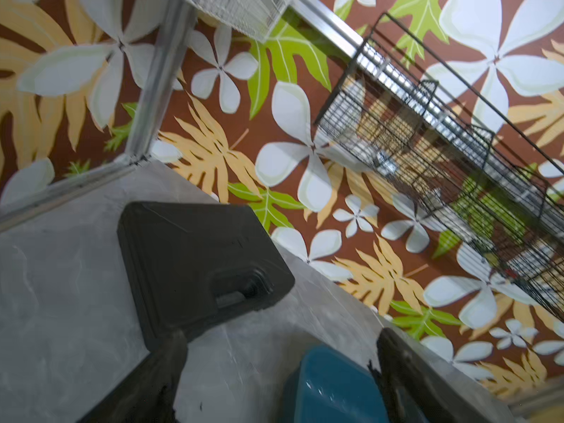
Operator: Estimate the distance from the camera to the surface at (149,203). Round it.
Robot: About 34 centimeters from the camera.
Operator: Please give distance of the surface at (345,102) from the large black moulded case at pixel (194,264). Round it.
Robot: roughly 35 centimeters
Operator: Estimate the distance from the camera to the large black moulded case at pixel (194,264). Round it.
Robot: I'd say 32 centimeters.
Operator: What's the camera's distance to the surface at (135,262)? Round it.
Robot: I'd say 29 centimeters.
